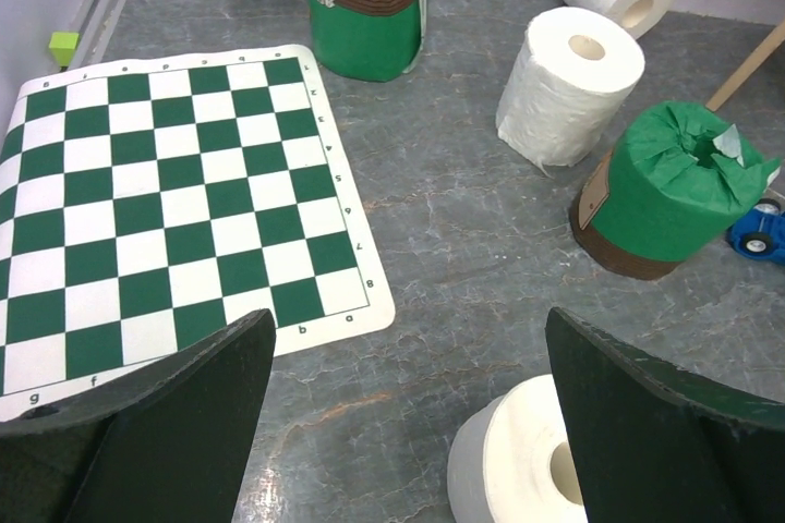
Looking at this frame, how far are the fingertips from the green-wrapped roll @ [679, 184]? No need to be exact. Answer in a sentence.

That's about 29 cm.

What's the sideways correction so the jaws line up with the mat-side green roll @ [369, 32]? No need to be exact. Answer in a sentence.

That's 4 cm to the left.

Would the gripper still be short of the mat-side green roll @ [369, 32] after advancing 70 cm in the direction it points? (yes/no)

no

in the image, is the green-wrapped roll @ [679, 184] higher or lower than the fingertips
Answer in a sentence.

The green-wrapped roll @ [679, 184] is higher in the image.

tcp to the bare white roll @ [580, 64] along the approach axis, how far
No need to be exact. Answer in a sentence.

That'd be 32 cm.

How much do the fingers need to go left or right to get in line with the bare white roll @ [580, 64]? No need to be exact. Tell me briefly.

For the bare white roll @ [580, 64]: 15 cm to the right.

